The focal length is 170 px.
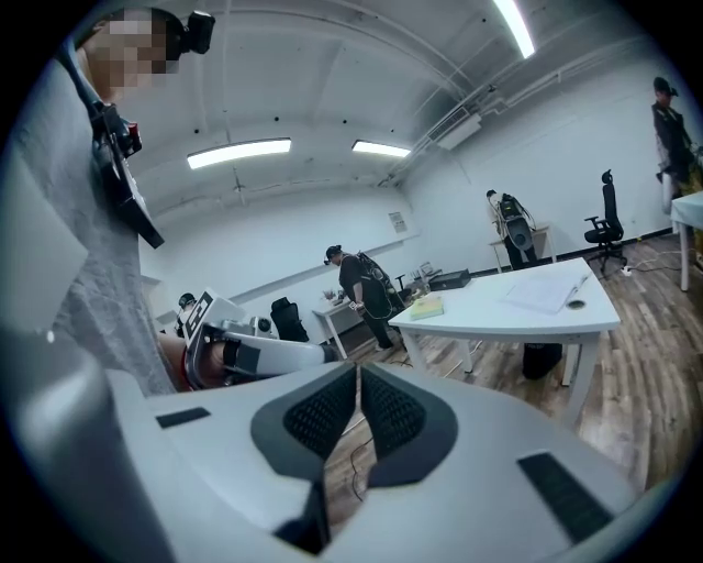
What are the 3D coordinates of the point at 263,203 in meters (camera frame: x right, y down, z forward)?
(-1.820, -1.489, 2.743)

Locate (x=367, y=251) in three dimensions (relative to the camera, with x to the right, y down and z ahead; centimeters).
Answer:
(20.4, -67.7, 362.8)

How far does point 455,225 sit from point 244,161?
4.358 metres

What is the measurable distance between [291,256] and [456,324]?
291.4 centimetres

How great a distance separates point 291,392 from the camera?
0.071 m

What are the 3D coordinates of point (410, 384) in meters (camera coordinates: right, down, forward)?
(0.027, 0.054, 0.077)

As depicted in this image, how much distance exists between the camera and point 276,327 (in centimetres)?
267.0

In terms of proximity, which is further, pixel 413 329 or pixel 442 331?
pixel 413 329

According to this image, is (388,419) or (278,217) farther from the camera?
(278,217)

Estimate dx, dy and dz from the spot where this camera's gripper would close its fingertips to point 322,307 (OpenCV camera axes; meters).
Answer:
(-0.576, 0.363, 2.531)

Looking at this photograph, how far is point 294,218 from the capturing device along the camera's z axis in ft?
9.833

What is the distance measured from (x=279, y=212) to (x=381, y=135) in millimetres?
2455

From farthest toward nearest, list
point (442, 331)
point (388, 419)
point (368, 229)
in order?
point (368, 229), point (442, 331), point (388, 419)

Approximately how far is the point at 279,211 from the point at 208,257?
1.547 m

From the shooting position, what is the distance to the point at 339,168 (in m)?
3.049

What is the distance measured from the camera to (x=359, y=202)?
368.0 centimetres

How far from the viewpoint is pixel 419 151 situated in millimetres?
2886

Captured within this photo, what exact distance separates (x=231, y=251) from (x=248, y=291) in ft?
2.565

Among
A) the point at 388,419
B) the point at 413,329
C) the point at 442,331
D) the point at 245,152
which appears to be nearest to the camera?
the point at 388,419

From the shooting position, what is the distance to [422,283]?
3865 mm

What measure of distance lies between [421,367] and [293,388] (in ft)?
3.091

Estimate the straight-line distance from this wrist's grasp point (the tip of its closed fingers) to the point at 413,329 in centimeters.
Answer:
69.8

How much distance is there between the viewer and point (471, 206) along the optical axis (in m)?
2.995

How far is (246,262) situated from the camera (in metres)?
2.554

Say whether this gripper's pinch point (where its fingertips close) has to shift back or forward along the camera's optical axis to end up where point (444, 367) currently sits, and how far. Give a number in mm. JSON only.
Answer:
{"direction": "forward", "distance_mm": 1210}

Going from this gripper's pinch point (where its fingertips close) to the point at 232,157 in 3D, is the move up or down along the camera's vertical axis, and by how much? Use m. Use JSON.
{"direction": "up", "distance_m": 1.471}

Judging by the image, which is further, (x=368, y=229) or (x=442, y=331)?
(x=368, y=229)
